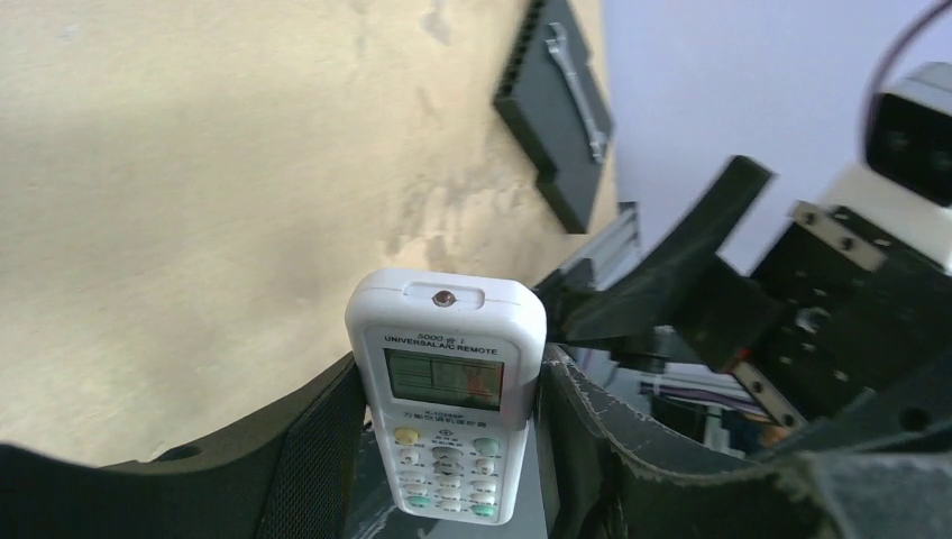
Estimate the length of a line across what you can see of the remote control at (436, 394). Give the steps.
True size ≈ 4.6 cm
Opposite edges: (362, 386), (532, 406)
Size in pixels = √((532 − 362)² + (406 − 386)²) = 171 px
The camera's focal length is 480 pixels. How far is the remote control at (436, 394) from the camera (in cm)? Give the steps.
Distance = focal length × true size / size in pixels = 480 × 4.6 / 171 = 12.9 cm
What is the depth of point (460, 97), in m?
0.386
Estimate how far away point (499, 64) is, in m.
0.429
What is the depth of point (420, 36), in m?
0.345
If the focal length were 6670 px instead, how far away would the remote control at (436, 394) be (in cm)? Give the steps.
Distance = focal length × true size / size in pixels = 6670 × 4.6 / 171 = 179.4 cm
